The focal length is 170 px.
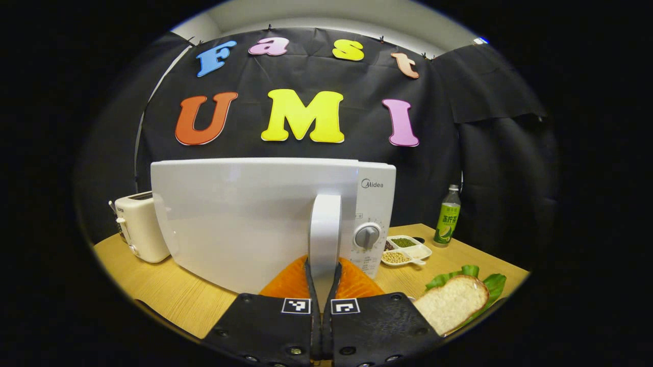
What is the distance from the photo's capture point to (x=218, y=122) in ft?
1.732

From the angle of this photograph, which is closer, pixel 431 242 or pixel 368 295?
pixel 368 295

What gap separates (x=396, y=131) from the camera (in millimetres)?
640

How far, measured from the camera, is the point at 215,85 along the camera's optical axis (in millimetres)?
491

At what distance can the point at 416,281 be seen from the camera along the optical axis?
22.2cm

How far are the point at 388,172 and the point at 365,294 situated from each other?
16.5 centimetres

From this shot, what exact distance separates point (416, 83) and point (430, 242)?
3.021 ft

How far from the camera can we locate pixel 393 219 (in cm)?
65.9

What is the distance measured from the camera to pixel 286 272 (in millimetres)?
103

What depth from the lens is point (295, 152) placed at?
621 millimetres

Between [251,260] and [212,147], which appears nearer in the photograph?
[251,260]

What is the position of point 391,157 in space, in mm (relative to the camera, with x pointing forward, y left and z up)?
(642, -279, 136)

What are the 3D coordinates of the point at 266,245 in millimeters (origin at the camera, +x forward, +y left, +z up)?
(142, 57, -67)

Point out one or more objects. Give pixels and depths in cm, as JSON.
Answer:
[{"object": "green bottle", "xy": [447, 221], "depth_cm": 32.9}, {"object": "door handle", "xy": [324, 229], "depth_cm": 11.0}]

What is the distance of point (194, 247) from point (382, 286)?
1.001ft

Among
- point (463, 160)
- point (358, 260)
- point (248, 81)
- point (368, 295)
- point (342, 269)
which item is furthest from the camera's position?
point (463, 160)

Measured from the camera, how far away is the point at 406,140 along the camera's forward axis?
64.7cm

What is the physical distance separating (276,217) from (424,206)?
75.4 centimetres
